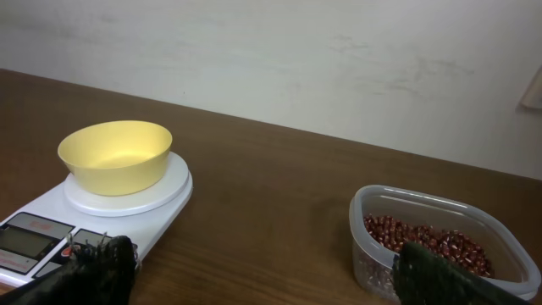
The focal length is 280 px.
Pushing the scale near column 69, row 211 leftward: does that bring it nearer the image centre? no
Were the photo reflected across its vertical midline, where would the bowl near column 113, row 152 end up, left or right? right
